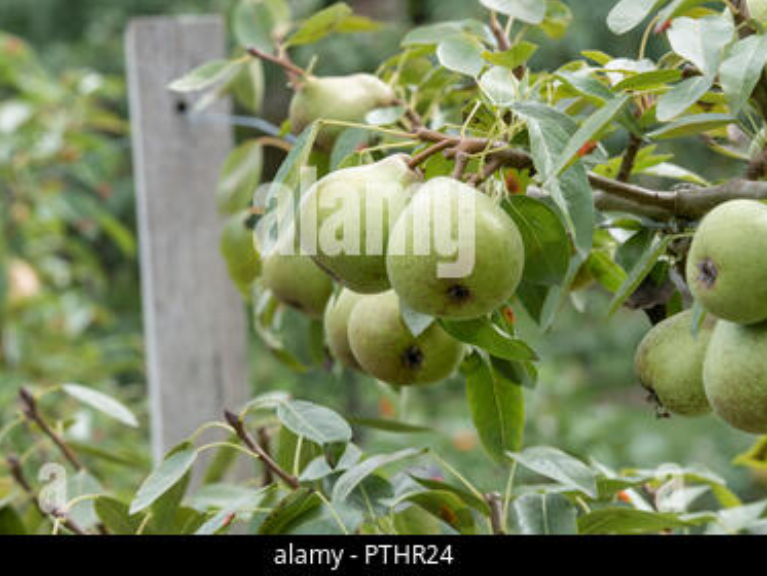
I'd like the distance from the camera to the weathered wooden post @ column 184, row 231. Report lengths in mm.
Roughly 1386 mm.
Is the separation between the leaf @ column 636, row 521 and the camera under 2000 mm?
Yes.
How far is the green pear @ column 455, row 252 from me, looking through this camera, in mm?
Roughly 718 mm.
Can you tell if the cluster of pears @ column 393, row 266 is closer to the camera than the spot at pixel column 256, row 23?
Yes.
